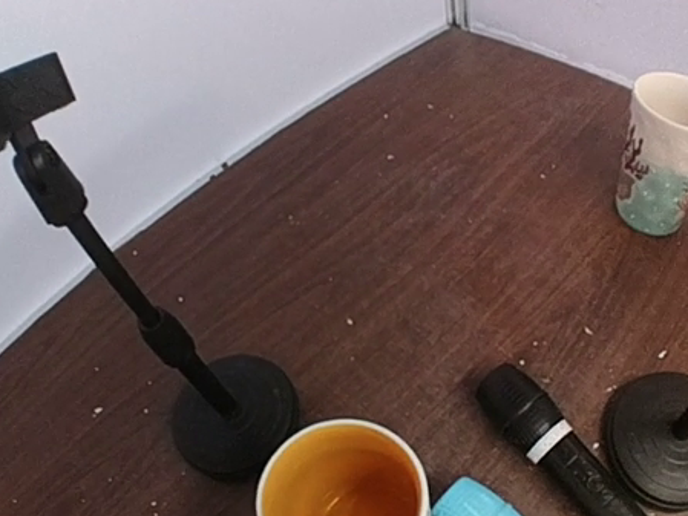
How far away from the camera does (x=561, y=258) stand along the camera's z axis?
452 mm

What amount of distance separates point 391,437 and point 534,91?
546 mm

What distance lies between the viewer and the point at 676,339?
0.38 meters

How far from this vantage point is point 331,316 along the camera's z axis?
457mm

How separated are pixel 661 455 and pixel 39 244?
64.0cm

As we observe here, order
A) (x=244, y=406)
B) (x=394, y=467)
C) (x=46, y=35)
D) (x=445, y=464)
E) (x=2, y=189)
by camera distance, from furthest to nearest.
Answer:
(x=2, y=189), (x=46, y=35), (x=244, y=406), (x=445, y=464), (x=394, y=467)

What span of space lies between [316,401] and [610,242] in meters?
0.31

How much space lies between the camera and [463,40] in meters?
0.76

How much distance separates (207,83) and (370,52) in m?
0.27

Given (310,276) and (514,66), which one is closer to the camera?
(310,276)

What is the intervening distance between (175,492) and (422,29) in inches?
29.80

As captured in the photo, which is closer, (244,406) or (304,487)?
(304,487)

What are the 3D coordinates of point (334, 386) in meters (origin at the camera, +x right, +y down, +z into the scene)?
(-0.008, 0.105, 0.410)

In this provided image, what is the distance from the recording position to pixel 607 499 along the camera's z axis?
27.9 centimetres

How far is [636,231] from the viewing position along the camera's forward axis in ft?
1.50

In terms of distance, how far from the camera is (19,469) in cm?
40.5

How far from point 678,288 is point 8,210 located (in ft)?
2.23

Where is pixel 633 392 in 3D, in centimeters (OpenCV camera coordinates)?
(22.2, 9.8, 34.2)

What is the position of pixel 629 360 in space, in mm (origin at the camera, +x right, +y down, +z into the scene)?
(234, 79, 373)

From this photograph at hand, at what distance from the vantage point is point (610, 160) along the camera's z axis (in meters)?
0.53

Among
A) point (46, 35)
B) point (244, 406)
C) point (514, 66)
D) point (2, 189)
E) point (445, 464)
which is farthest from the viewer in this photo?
point (514, 66)

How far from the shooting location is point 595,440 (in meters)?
0.34
